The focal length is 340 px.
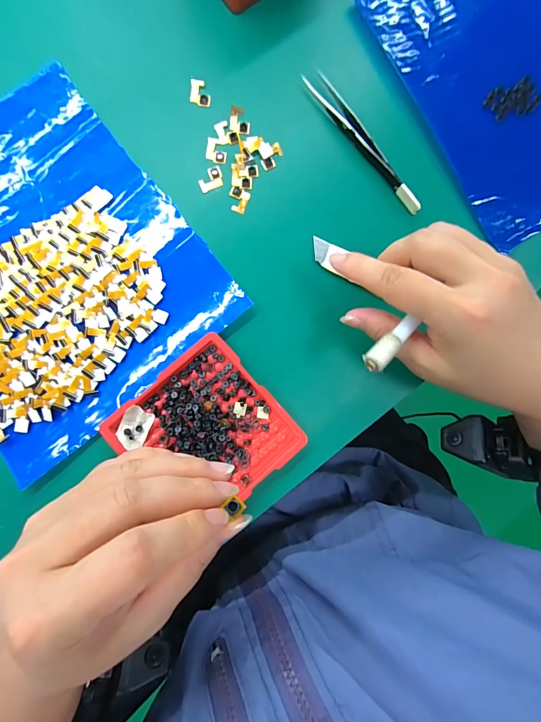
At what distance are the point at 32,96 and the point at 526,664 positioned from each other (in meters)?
0.443

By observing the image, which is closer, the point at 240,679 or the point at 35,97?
the point at 240,679

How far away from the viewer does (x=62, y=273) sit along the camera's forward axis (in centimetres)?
23.8

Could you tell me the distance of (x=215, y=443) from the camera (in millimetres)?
231

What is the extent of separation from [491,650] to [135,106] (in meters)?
0.389

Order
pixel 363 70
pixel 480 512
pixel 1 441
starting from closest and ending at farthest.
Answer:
pixel 1 441 < pixel 363 70 < pixel 480 512

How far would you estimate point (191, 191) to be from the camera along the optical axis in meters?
0.247

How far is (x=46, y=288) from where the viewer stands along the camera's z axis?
0.236 metres

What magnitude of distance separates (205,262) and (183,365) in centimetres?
7.5

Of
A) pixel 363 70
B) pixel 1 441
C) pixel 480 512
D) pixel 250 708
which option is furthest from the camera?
pixel 480 512

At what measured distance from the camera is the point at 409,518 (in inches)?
11.01

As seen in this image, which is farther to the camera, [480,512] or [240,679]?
[480,512]

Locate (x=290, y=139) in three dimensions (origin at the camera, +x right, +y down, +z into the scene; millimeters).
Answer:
(15, -164, 253)

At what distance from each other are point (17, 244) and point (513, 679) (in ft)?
1.207

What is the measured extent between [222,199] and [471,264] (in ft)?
0.560

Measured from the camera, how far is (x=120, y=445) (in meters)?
0.228

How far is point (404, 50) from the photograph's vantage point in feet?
0.843

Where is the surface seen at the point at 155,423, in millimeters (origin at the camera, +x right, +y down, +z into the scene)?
(-78, 43, 234)

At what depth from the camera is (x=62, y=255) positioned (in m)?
0.239

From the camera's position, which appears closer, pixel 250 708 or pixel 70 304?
pixel 250 708

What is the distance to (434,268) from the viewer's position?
0.571 feet

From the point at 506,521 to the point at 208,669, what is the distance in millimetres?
376

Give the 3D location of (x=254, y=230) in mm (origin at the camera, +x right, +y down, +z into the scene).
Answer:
(-11, -95, 250)
